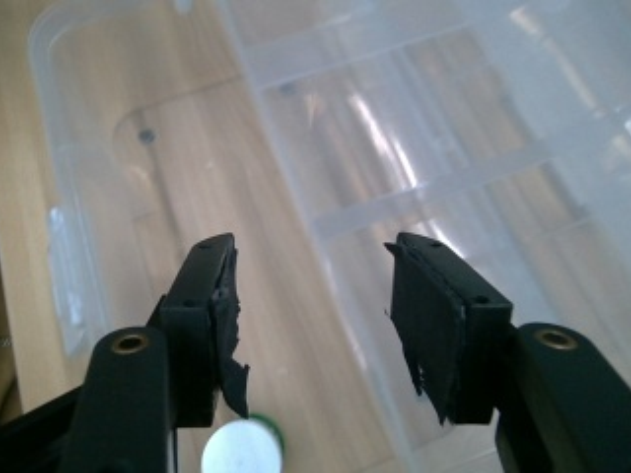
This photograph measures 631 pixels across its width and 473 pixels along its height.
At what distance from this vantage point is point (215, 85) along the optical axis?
1.156 ft

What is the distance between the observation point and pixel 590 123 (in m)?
0.358

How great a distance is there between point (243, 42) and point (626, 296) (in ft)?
1.153

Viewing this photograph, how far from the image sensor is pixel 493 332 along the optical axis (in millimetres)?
73

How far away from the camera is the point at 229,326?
8.6 centimetres

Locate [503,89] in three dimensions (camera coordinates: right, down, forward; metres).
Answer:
(0.153, -0.121, 0.365)

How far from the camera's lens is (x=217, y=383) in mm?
76

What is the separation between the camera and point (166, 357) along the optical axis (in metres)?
0.063

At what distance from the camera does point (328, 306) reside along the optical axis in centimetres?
29.6

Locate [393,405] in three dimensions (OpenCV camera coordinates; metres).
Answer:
(0.049, 0.108, 0.278)

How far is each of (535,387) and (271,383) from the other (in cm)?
23.5

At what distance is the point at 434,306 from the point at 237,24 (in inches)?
14.50

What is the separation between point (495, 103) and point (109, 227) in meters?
0.320

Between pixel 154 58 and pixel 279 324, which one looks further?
pixel 154 58

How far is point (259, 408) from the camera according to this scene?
10.68 inches

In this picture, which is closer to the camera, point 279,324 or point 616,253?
point 279,324

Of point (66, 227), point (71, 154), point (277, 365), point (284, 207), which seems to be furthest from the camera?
point (284, 207)
